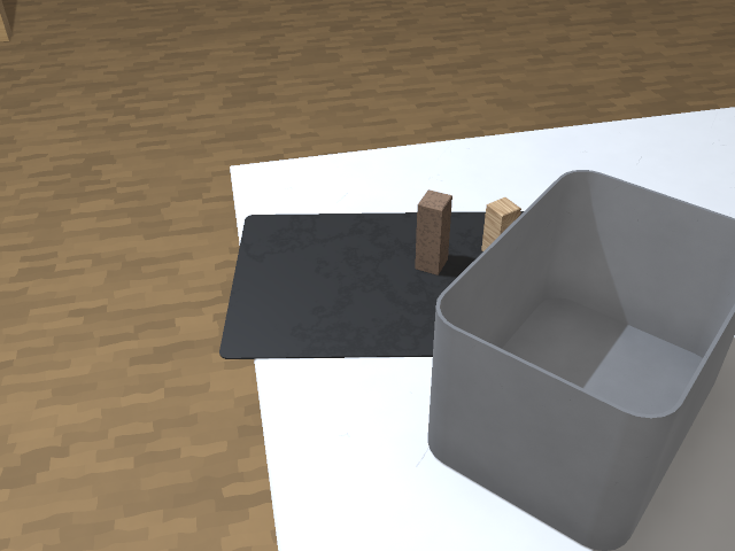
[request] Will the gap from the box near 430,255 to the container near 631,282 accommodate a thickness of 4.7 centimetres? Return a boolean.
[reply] true
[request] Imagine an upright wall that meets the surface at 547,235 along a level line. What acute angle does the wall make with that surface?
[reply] 0°
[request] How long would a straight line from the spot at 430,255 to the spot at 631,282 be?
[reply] 17.8 centimetres
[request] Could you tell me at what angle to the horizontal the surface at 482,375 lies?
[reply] 90°
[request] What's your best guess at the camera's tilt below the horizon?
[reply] 40°
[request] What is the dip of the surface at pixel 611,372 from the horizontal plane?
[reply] 0°
